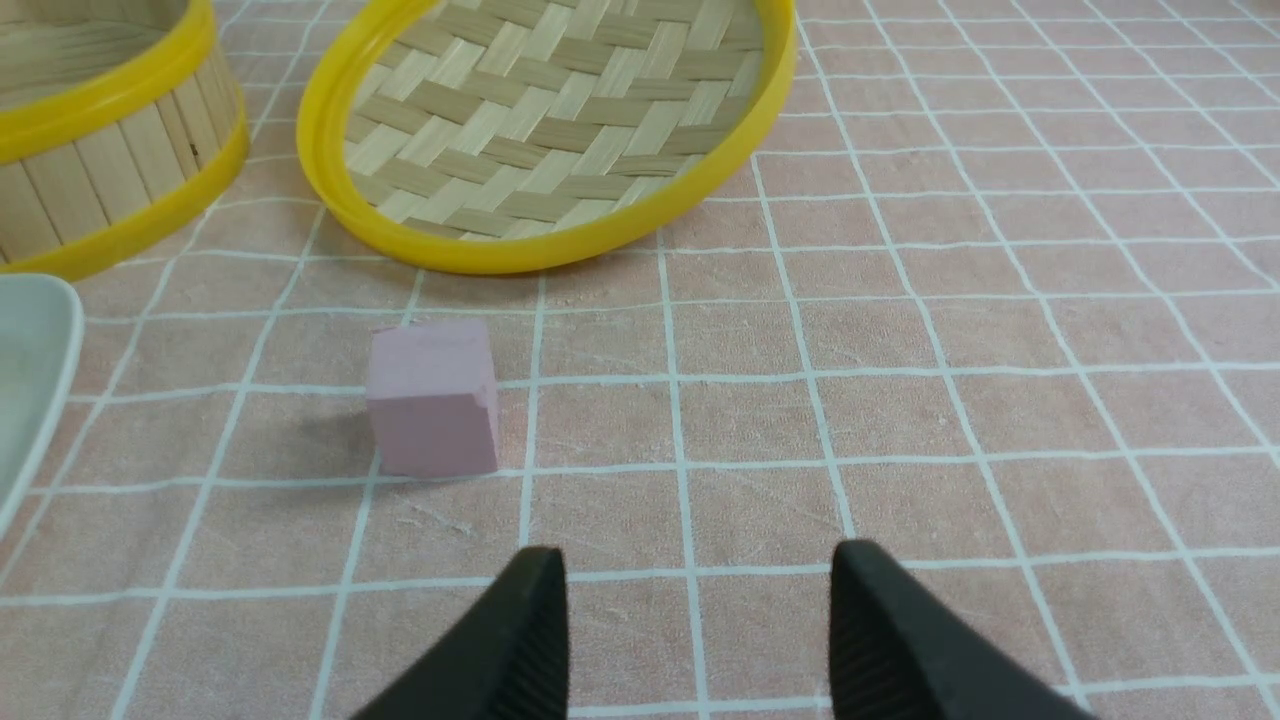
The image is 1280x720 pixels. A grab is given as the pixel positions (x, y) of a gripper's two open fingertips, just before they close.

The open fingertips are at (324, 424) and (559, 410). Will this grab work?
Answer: Yes

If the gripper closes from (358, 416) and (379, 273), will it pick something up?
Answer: No

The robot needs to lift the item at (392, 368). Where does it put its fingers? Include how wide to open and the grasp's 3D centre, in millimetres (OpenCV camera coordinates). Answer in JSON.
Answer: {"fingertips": [[349, 429], [534, 410]], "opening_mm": 58, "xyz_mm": [-69, 14, 289]}

